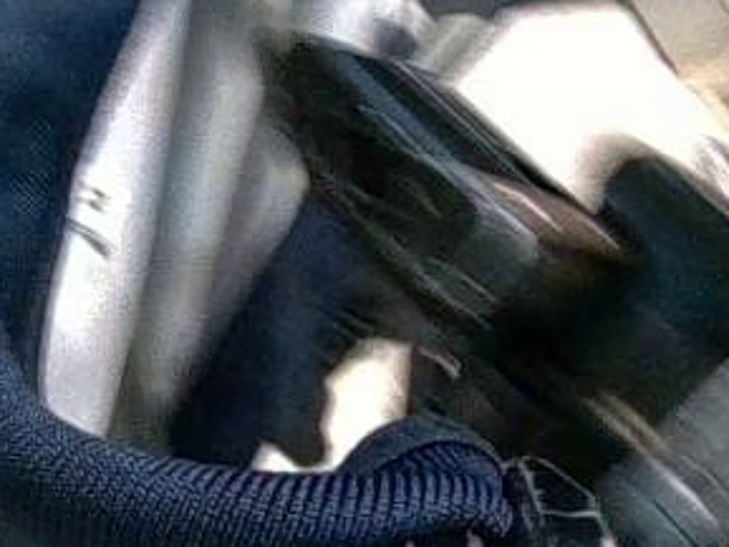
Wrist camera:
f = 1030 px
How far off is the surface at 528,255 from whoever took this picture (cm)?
12.9 cm
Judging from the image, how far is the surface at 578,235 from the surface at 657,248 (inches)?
0.4 in
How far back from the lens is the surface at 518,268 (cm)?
13.0 cm
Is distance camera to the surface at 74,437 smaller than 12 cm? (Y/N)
Y
